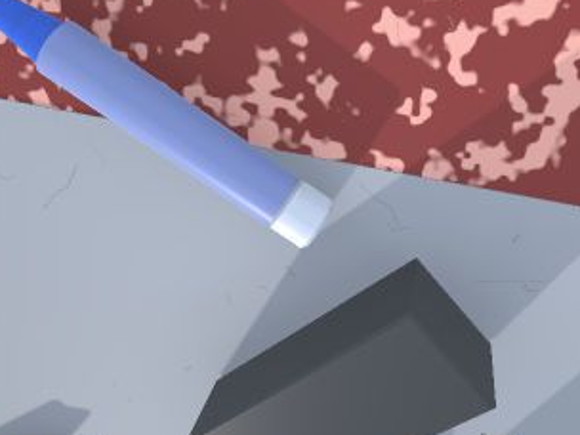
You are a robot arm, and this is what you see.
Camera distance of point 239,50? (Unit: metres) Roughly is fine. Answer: Roughly 0.15 metres
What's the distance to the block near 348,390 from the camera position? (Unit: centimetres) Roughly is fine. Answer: Roughly 16 centimetres
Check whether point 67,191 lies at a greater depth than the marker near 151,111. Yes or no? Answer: Yes
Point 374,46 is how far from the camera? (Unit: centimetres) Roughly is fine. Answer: Roughly 15 centimetres
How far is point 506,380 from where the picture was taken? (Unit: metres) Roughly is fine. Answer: Roughly 0.18 metres
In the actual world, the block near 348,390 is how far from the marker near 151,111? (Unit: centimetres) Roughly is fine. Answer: Roughly 9 centimetres
